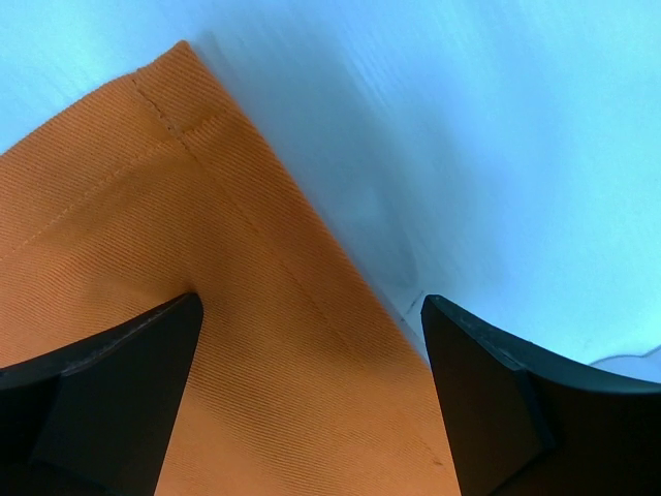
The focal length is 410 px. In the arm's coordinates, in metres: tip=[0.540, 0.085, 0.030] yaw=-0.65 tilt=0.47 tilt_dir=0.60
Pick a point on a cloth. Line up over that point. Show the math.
Cloth: at (148, 195)
Going straight down, the gripper lands at: (310, 295)
Error right in the picture ≈ -0.053 m
Error up in the picture ≈ 0.040 m
Picture right, in the arm's axes = (cos(yaw), sin(yaw)) = (cos(-0.65), sin(-0.65)) = (0.796, -0.605)
Picture up, in the arm's axes = (-sin(yaw), cos(yaw)) = (0.605, 0.796)
Move = error right · picture right + error up · picture up = -0.053 · (0.796, -0.605) + 0.040 · (0.605, 0.796) = (-0.018, 0.064) m
New position = tip + move = (0.540, 0.085) + (-0.018, 0.064) = (0.522, 0.149) m
Length of the move = √((-0.018)² + 0.064²) = 0.066 m
Lined up to begin with (within 0.02 m)? 0.066 ≥ 0.02, so no
